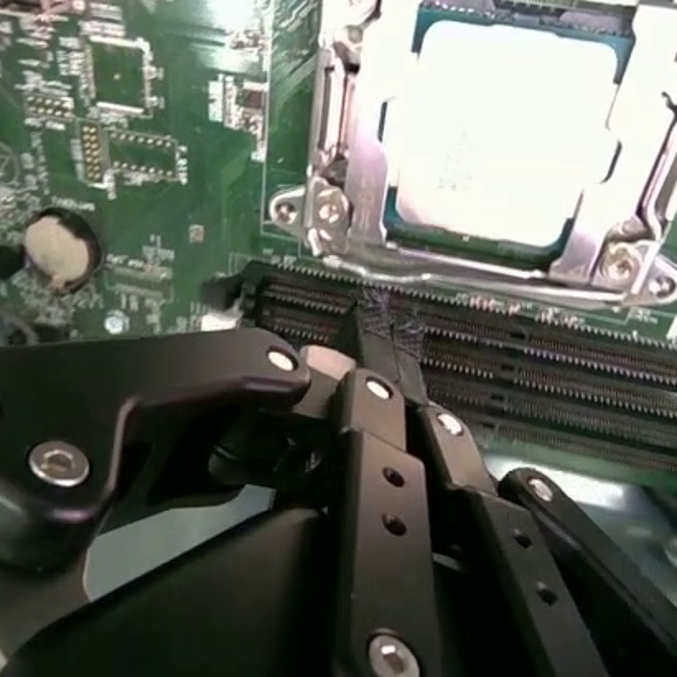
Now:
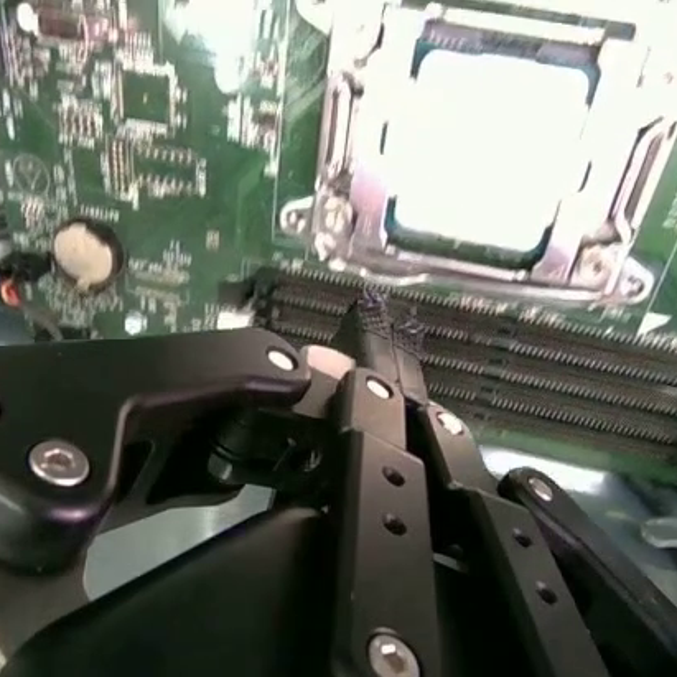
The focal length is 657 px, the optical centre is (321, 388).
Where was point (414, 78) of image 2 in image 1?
[416, 53]
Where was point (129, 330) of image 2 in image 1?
[110, 329]
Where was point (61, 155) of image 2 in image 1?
[29, 140]
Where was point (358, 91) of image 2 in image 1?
[353, 66]
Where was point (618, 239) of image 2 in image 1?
[648, 234]
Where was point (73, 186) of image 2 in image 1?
[43, 174]
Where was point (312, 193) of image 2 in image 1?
[304, 182]
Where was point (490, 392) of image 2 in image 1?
[501, 400]
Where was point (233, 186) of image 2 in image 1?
[216, 175]
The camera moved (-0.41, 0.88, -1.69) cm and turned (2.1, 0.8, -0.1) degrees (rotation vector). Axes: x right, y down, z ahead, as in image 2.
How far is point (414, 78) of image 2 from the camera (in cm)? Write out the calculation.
In image 1: (416, 53)
Lens distortion: small
Corrected for the turn = (416, 53) rotated by (-2.1, -0.8, 0.1) degrees = (406, 84)
Parallax in x = 406 - 414 = -8 px, too small to triangulate
Depth by eye ≈ 15.4 cm
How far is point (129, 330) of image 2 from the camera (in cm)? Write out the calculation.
In image 1: (110, 329)
Lens distortion: small
Corrected for the turn = (110, 329) rotated by (-2.1, -0.8, 0.1) degrees = (100, 353)
Parallax in x = 100 - 129 = -29 px
Pixels from centre = 100 - 321 = -221 px
Depth = (focal length · move right - pixels from centre · move ahead) / parallax = (657 · (-0.41) - (-221) · (-1.69)) / (-29) = (-269.37 - 373.49) / (-29) = -642.86 / (-29) = 22.2 cm
